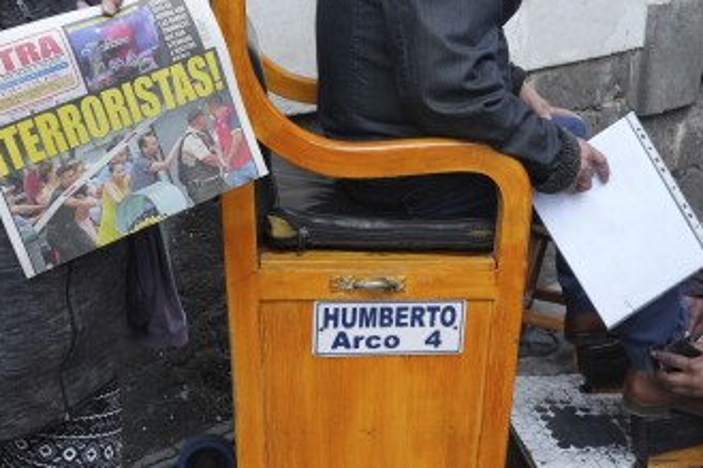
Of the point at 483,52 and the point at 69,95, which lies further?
the point at 483,52

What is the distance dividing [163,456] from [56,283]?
4.88ft

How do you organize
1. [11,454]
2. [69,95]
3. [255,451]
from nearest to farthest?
1. [69,95]
2. [11,454]
3. [255,451]

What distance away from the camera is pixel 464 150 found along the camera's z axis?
6.34 feet

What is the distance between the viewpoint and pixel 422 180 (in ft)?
7.12

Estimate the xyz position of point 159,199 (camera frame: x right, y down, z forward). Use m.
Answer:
(-0.30, -0.05, 1.55)

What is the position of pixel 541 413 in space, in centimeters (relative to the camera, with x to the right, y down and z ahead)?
(51, 47, 261)

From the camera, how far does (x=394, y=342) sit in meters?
2.00

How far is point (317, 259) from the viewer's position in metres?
1.95

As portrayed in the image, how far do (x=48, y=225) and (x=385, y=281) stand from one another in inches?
28.3

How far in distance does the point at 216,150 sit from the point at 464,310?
683mm

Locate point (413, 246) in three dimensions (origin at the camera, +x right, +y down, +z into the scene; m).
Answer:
(0.13, 0.02, 1.99)

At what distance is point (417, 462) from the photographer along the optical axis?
83.3 inches

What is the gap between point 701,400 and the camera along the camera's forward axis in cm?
239

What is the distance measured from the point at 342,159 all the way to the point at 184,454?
1.22 m

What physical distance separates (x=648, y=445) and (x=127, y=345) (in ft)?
4.25

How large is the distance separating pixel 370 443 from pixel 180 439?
106 centimetres

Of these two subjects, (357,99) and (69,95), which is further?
(357,99)

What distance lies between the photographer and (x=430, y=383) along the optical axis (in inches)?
80.5

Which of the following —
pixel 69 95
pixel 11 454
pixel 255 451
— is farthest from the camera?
pixel 255 451

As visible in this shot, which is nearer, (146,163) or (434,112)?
(146,163)

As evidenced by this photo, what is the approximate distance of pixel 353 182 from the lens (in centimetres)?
227

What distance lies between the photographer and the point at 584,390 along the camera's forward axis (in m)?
2.71
